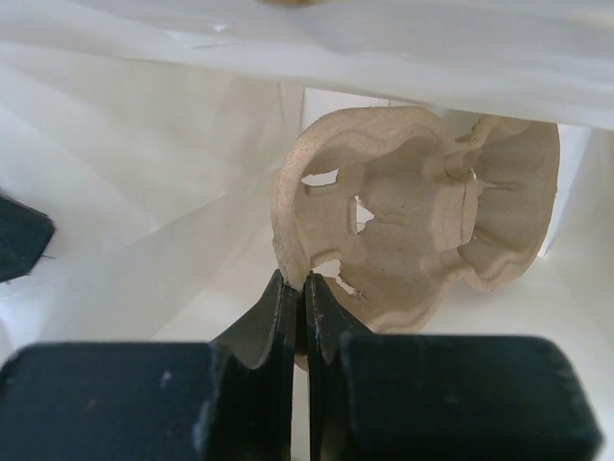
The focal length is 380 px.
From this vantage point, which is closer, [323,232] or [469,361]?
[469,361]

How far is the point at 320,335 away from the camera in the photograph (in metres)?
0.08

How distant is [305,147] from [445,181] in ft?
0.28

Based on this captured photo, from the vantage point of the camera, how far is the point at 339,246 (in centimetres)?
16.4

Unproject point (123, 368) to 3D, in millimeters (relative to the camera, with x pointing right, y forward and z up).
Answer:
(-16, 33, -12)

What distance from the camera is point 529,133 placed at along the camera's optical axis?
0.651 feet

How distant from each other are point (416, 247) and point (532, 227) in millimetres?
85

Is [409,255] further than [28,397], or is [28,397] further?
[409,255]

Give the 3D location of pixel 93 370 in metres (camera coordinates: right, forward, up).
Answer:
(-0.019, 0.032, -0.012)

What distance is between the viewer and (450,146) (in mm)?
167

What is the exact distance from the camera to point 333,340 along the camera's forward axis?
80 millimetres

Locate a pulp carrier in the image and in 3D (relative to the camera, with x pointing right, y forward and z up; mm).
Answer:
[433,211], at (56, 169, 9)

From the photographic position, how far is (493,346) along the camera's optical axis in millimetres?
34

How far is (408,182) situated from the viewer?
16.9cm

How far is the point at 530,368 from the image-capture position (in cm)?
3.3

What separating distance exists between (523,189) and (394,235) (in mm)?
90

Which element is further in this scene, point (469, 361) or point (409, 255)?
point (409, 255)

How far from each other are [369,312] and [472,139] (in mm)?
93
